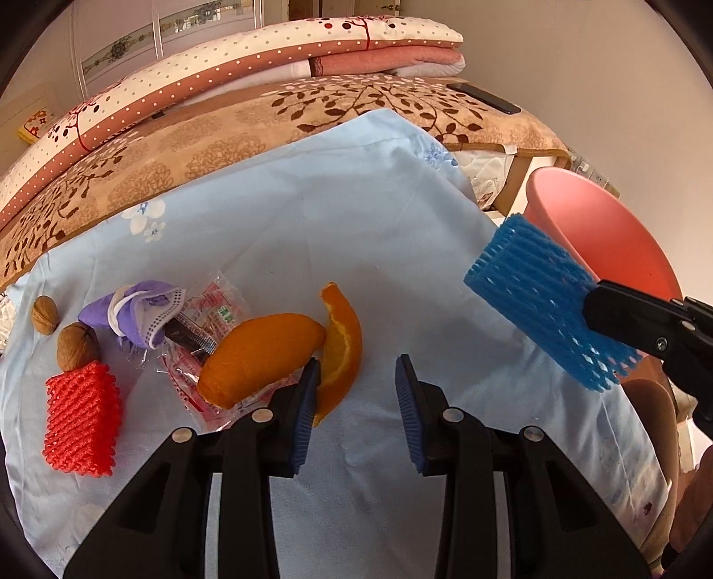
depth order point 352,409 vs point 298,479 - farther: point 352,409
point 313,468 distance to camera: 103 millimetres
lens-to-point 456,171 distance: 232 millimetres
